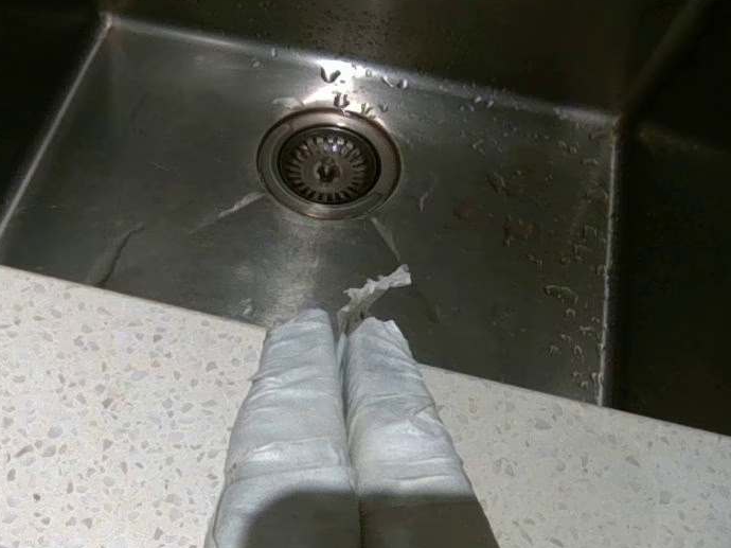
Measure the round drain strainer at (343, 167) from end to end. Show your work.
Physical size ≈ 11.8 cm
Edges: (259, 151), (397, 178)
Size in pixels = √((397 − 259)² + (178 − 151)²) = 141 px
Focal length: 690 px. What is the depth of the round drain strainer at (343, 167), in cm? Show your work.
Depth = focal length × physical size ÷ size in pixels = 690 × 11.8 ÷ 141 = 57.7 cm
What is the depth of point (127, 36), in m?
0.645
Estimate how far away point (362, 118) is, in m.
0.594
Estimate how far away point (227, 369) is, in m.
0.243
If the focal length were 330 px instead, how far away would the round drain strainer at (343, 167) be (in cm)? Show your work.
Depth = focal length × physical size ÷ size in pixels = 330 × 11.8 ÷ 141 = 27.6 cm
